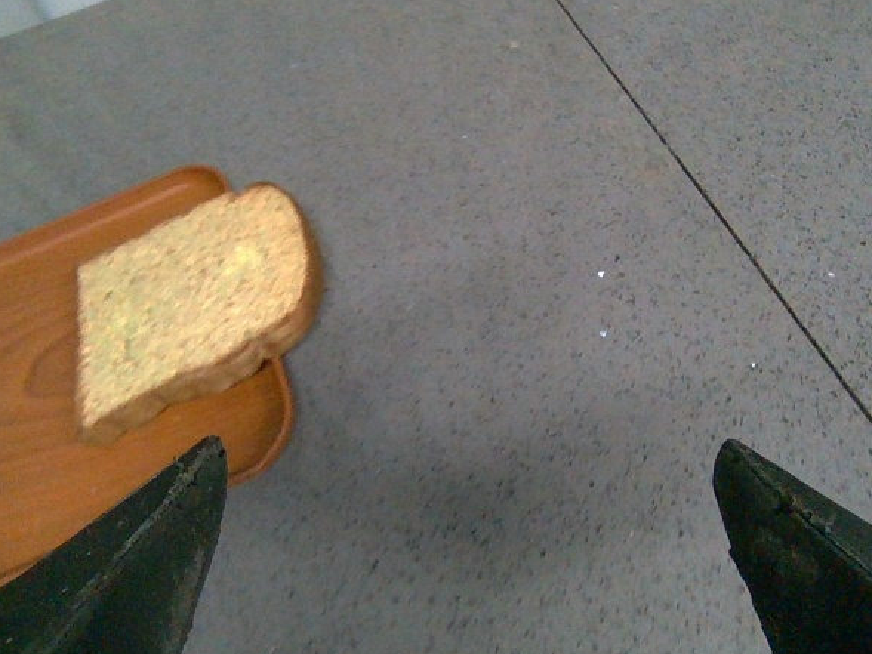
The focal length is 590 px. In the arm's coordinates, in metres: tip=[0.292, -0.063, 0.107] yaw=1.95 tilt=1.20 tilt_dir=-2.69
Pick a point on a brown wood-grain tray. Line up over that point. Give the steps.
Brown wood-grain tray: pixel (28, 486)
Where the gripper would land: (519, 637)
Gap right in the image ~ -0.239 m
Gap up in the image ~ 0.073 m
Image right, in the arm's axes = (cos(yaw), sin(yaw)) = (cos(1.95), sin(1.95)) = (-0.370, 0.929)
Image up, in the arm's axes = (-sin(yaw), cos(yaw)) = (-0.929, -0.370)
Move = gap right * image right + gap up * image up = -0.239 * (-0.370, 0.929) + 0.073 * (-0.929, -0.370) = (0.021, -0.249) m
Target = tip + move = (0.292, -0.063) + (0.021, -0.249) = (0.313, -0.312) m
Length of the move = sqrt(0.021**2 + (-0.249)**2) = 0.250 m
Lined up already (within 0.02 m)? 0.250 >= 0.02, so no
